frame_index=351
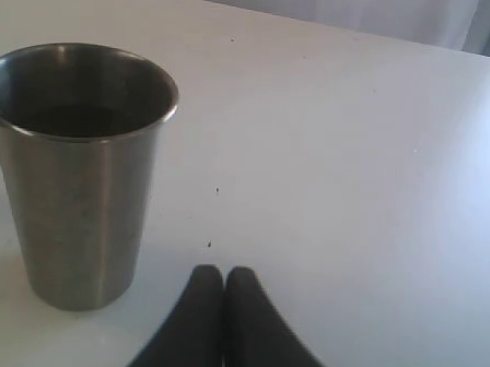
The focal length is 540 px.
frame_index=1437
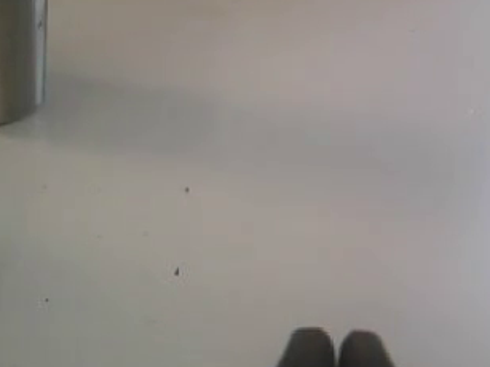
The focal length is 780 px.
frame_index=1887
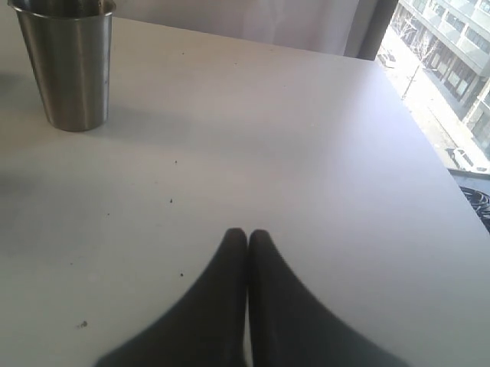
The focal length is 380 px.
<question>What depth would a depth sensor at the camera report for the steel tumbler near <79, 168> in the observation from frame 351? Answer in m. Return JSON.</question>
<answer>{"estimate_m": 0.219}</answer>
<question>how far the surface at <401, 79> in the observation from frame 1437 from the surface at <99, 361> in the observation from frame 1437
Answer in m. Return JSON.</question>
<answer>{"estimate_m": 0.290}</answer>
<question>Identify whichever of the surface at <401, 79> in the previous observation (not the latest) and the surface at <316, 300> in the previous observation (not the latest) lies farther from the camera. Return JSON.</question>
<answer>{"estimate": "surface at <401, 79> in the previous observation (not the latest)"}</answer>
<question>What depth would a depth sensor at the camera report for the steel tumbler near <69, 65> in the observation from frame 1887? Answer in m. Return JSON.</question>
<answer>{"estimate_m": 0.349}</answer>
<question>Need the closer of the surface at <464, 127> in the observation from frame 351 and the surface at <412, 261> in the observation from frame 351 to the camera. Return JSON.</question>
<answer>{"estimate": "surface at <412, 261> in the observation from frame 351"}</answer>
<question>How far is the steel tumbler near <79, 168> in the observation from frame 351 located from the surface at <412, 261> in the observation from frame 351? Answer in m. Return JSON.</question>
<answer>{"estimate_m": 0.241}</answer>
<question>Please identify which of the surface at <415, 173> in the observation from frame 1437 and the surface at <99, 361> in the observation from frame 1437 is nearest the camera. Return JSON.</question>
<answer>{"estimate": "surface at <99, 361> in the observation from frame 1437"}</answer>
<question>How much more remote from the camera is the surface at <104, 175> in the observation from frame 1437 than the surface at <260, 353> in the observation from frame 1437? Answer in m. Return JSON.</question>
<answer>{"estimate_m": 0.084}</answer>
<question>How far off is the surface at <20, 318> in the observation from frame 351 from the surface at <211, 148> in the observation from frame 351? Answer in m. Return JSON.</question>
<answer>{"estimate_m": 0.207}</answer>
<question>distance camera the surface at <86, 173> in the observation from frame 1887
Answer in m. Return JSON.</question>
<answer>{"estimate_m": 0.352}</answer>
